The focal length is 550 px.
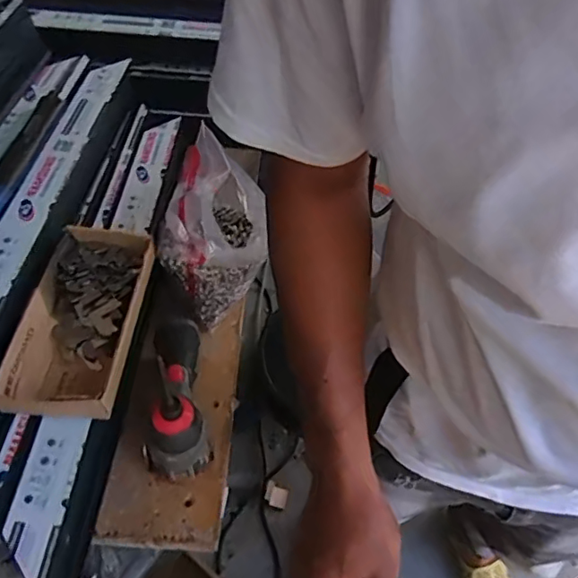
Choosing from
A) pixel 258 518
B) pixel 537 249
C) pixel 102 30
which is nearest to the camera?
pixel 537 249

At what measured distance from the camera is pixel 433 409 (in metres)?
0.44

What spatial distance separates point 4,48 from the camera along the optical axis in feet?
2.09

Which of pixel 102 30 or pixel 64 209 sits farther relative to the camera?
pixel 102 30

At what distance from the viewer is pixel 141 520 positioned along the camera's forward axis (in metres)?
0.53

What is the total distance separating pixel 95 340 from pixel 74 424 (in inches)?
3.15

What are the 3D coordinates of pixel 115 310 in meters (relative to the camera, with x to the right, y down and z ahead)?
(-0.171, 0.021, 0.532)

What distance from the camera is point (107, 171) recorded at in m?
0.66

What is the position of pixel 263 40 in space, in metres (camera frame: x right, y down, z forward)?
(-0.013, -0.130, 0.283)

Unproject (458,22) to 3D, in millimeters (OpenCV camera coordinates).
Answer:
(58, -92, 188)

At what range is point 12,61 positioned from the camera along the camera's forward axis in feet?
2.10

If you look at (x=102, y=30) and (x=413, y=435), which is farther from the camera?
(x=102, y=30)

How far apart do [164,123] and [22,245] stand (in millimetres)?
285

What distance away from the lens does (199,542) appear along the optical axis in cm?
52.5

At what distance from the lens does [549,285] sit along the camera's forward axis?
24.1 cm

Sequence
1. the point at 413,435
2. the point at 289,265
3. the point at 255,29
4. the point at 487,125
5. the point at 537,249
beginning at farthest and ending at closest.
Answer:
the point at 413,435
the point at 289,265
the point at 255,29
the point at 537,249
the point at 487,125

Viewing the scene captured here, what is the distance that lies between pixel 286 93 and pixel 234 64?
3.4cm

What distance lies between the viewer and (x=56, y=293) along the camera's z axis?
530mm

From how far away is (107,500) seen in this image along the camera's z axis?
1.768 ft

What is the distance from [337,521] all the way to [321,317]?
14.8 centimetres

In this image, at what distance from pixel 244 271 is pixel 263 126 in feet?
1.10

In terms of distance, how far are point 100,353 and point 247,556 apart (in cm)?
78.3

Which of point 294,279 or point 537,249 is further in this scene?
point 294,279
